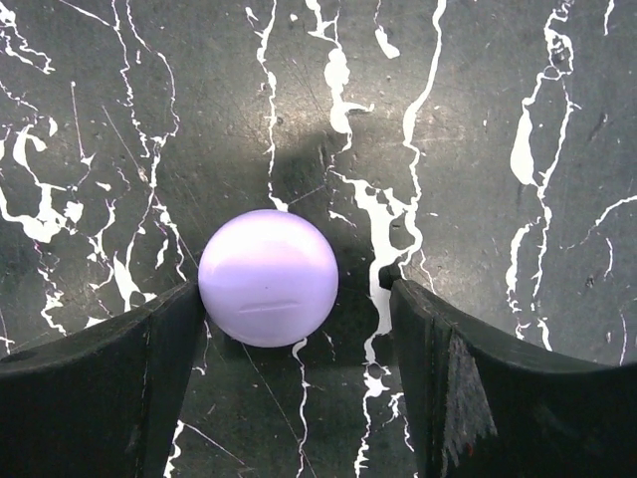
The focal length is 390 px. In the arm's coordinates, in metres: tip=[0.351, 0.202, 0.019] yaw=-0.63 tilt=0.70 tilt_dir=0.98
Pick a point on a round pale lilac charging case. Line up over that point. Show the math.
Round pale lilac charging case: pixel (269, 271)
Going straight down, the gripper lands at: (297, 286)
Error right in the picture ≈ -0.008 m
Error up in the picture ≈ 0.010 m
Picture right, in the arm's axes = (cos(yaw), sin(yaw)) = (cos(-0.63), sin(-0.63)) = (0.808, -0.589)
Picture up, in the arm's axes = (-sin(yaw), cos(yaw)) = (0.589, 0.808)
Move = error right · picture right + error up · picture up = -0.008 · (0.808, -0.589) + 0.010 · (0.589, 0.808) = (-0.001, 0.013) m
New position = tip + move = (0.351, 0.202) + (-0.001, 0.013) = (0.350, 0.215) m
Length of the move = √((-0.001)² + 0.013²) = 0.013 m
Lined up before moving (within 0.02 m)? 0.013 < 0.02, so yes
